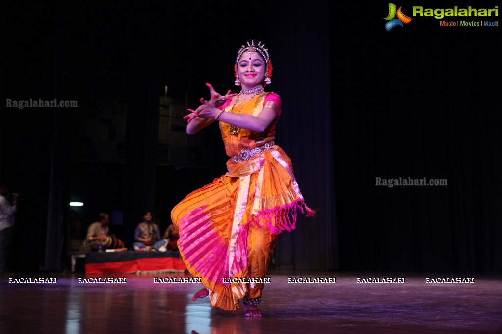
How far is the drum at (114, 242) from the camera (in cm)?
904.7
